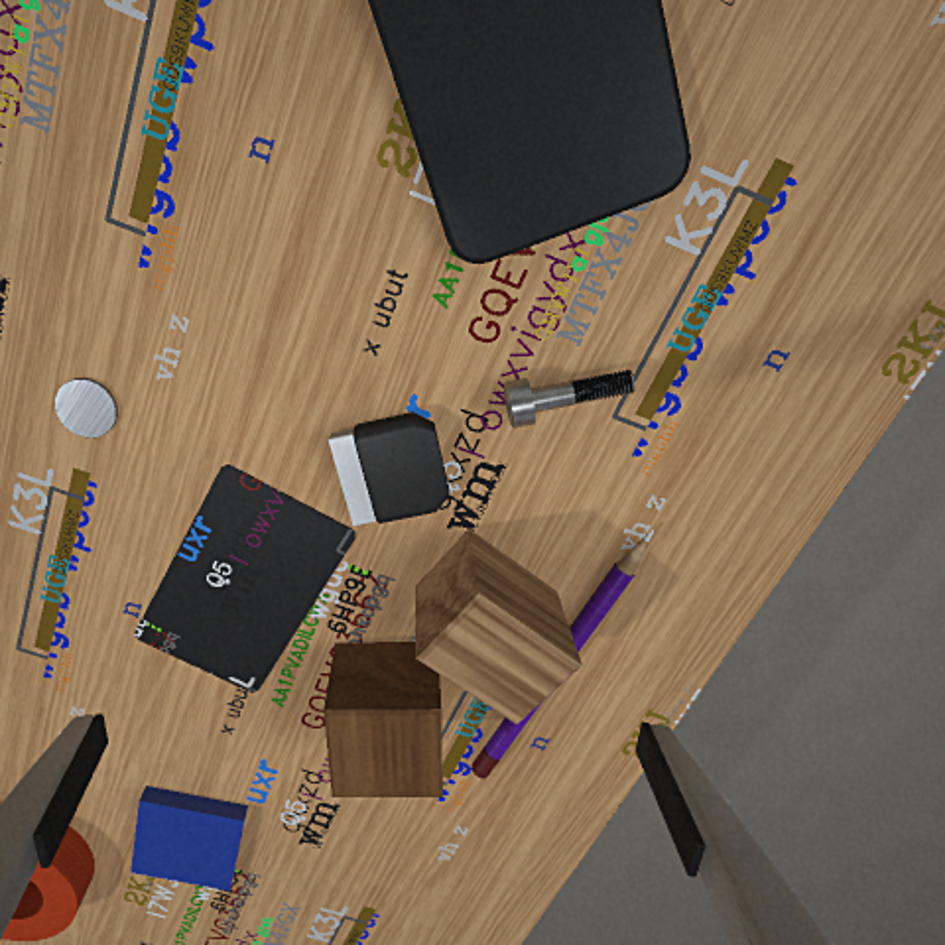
Give the fingertip-relative position of the plug, gripper frame. In inches, please. 0.2 inches right; 0.1 inches up; 4.5 inches forward
How far is the bolt laterally from where the fingertips are? In inches, please. 2.3 inches right
is the card more right than the gripper fingers nope
